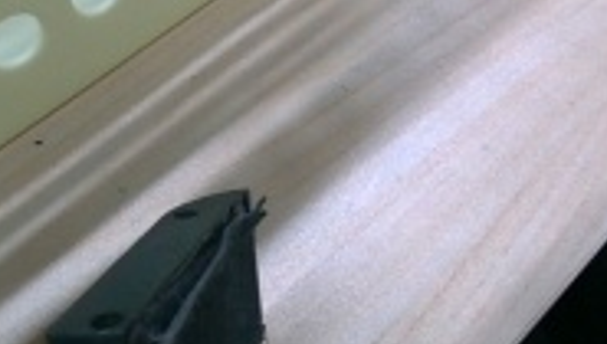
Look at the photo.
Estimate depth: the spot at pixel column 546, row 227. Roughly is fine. 13 cm
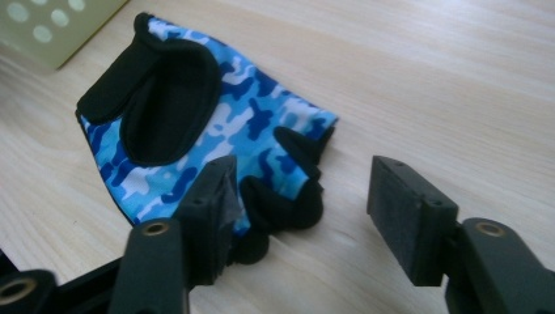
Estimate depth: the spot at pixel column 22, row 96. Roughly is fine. 19 cm
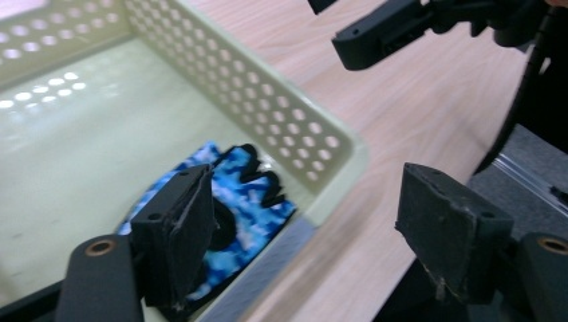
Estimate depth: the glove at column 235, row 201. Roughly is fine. 21 cm
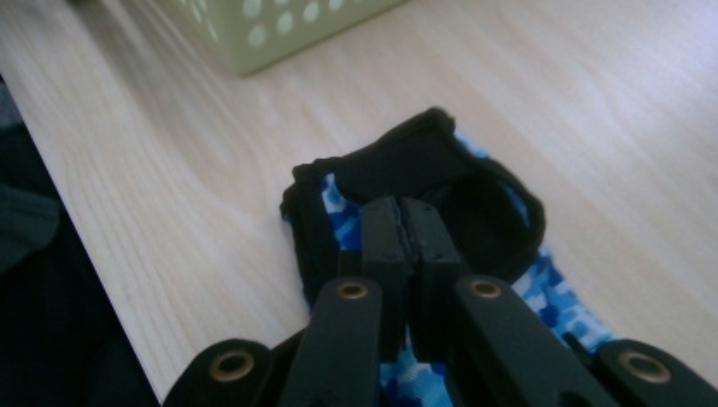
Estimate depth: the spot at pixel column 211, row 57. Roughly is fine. 19 cm
